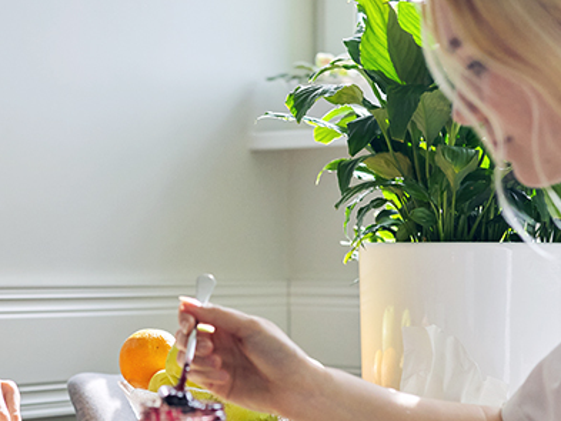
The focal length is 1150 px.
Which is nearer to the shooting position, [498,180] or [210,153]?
[498,180]

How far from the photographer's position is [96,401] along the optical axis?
69.8 inches

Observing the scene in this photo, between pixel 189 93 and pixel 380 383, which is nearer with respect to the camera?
pixel 380 383

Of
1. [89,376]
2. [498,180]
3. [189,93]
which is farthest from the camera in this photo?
[189,93]

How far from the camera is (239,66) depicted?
308 centimetres

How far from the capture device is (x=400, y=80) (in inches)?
54.1

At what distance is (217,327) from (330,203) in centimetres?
194

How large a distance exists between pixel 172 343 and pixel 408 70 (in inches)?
17.2

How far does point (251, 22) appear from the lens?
10.2ft

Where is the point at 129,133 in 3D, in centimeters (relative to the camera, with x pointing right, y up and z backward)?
(-37, 19, -276)

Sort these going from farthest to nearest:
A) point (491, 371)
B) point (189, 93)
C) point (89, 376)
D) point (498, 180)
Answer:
point (189, 93) → point (89, 376) → point (491, 371) → point (498, 180)

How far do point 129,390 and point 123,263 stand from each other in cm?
134

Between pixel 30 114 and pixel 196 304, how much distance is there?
1518mm

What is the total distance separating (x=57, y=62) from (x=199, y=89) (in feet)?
1.54

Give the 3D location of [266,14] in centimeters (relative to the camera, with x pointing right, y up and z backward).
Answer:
(-4, 53, -317)

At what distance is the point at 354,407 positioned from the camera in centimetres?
116

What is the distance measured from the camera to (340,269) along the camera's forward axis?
310 cm

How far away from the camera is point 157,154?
9.31 feet

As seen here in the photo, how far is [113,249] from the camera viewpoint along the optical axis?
107 inches

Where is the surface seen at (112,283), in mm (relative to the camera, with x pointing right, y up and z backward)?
(-401, -173, -2699)

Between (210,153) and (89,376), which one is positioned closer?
(89,376)

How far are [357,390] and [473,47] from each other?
44cm

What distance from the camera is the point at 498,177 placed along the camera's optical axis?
969 millimetres
